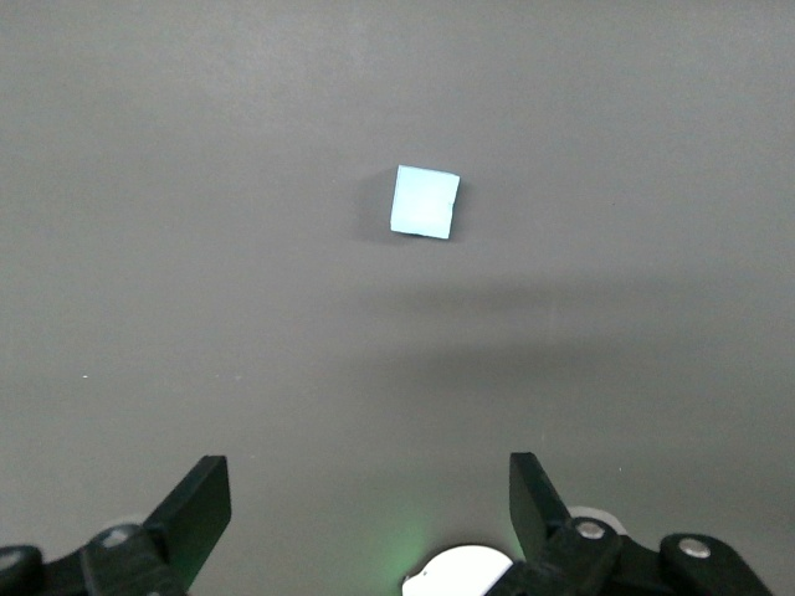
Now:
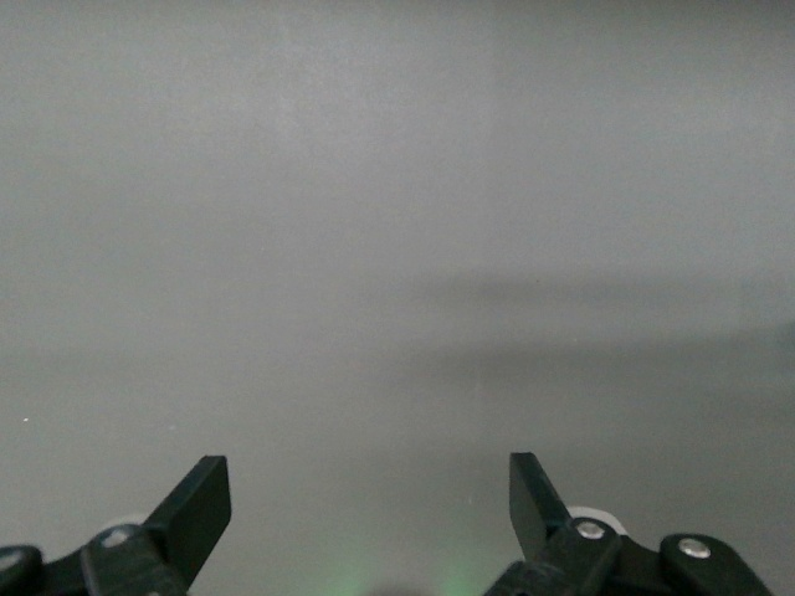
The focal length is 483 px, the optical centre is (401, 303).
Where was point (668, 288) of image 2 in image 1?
[745, 206]
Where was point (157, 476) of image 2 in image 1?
[222, 428]
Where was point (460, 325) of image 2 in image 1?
[536, 253]
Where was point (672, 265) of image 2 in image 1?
[749, 181]
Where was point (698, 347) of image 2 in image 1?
[773, 265]
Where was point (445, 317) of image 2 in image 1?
[521, 245]
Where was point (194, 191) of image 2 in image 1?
[261, 121]
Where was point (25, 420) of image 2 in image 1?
[84, 376]
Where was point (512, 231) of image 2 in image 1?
[589, 152]
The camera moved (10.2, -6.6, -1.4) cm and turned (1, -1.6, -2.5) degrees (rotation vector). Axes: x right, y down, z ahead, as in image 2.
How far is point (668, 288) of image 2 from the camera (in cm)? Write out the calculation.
Match in image 1: (745, 206)
Lens distortion: small
Without the rotation = (745, 206) rotated by (-1, 1.6, 2.5) degrees = (768, 228)
Parallax in x = 768 − 668 = 100 px
Pixels from centre = 768 − 401 = 367 px
Depth = (focal length × move right − pixels from centre × move ahead) ÷ parallax = (483 × 10.2 − 367 × (-1.4)) ÷ 100 = (4926.6 − (-513.8)) ÷ 100 = 5440.4 ÷ 100 = 54.4 cm
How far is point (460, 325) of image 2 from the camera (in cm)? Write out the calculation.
Match in image 1: (536, 253)
Lens distortion: small
Without the rotation = (536, 253) rotated by (-1, 1.6, 2.5) degrees = (552, 267)
Parallax in x = 552 − 460 = 92 px
Pixels from centre = 552 − 401 = 151 px
Depth = (focal length × move right − pixels from centre × move ahead) ÷ parallax = (483 × 10.2 − 151 × (-1.4)) ÷ 92 = (4926.6 − (-211.4)) ÷ 92 = 5138 ÷ 92 = 55.8 cm
